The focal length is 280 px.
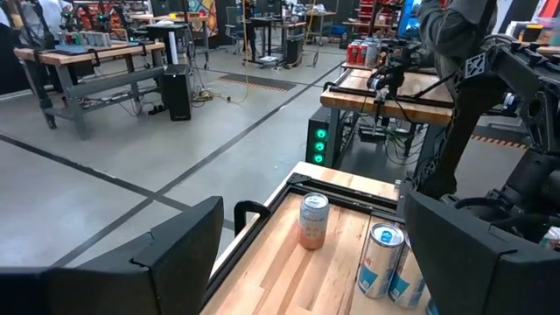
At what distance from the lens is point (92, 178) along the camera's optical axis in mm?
2408

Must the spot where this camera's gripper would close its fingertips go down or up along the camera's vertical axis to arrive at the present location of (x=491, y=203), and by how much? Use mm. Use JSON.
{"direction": "down", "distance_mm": 34}

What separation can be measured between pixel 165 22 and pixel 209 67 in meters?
1.949

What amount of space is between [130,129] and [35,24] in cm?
134.3

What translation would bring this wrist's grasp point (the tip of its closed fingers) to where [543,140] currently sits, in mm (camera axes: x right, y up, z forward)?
(262, 39, 181)

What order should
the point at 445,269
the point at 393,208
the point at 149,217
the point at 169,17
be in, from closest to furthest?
the point at 445,269 < the point at 393,208 < the point at 149,217 < the point at 169,17

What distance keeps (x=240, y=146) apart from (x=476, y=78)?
8.828ft

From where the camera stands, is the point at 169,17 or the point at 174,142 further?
the point at 169,17

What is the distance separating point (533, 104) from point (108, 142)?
11.283 feet

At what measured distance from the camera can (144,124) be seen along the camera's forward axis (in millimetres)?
3444

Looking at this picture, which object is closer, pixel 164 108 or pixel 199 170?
pixel 199 170

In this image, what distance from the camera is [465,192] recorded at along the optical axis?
2396 mm

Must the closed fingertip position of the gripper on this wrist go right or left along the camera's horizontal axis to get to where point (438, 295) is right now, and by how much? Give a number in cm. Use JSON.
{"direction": "right", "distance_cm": 3.8}

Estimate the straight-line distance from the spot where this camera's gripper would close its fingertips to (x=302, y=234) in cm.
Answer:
56.7

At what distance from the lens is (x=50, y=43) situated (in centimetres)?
285.2

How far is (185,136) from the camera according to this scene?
3202mm

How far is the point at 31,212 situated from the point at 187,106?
1960mm

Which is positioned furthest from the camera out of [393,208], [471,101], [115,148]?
[115,148]

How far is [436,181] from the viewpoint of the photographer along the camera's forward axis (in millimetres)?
641

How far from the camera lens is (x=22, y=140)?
2960mm

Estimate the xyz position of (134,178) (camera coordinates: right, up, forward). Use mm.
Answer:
(-1282, -158, 2451)

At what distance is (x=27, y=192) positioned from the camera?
220.7 centimetres

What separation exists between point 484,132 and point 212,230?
13.990 ft

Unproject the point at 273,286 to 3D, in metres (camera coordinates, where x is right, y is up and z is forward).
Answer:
(-0.017, -0.259, 0.577)

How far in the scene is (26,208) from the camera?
80.48 inches

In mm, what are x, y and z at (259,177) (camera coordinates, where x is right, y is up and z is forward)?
(-199, -154, 2537)

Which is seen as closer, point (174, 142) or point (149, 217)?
point (149, 217)
